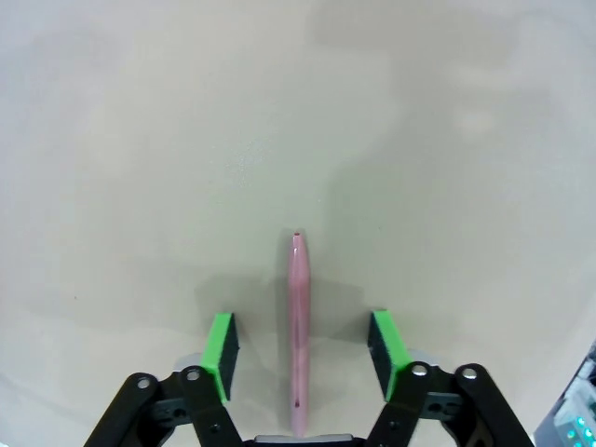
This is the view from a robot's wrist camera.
Question: Where along the depth axis is the point at column 150, row 298, counting from the camera? Report lengths in cm. Digits only.
Answer: 15.5

Question: From the camera's point of view, how much farther is the pinkish-red pen at column 298, row 325 than the point at column 115, row 411? Report lengths in cm. Digits only.
Answer: 6.6

Question: Of the two, the point at column 450, row 197 and the point at column 64, row 425, which one is farther back?
Answer: point at column 64, row 425

Question: i need the depth for the point at column 155, row 33
Report lengths in cm. Digits only.
Answer: 10.6

Question: Now find how far the point at column 64, row 425 is from the pinkish-red pen at column 298, row 325. Report lengths in cm. Digits only.
Answer: 27.8

Question: How far off is the point at column 487, row 114 from whoever took this picture? Report lengths in cm. Digits only.
Answer: 11.2

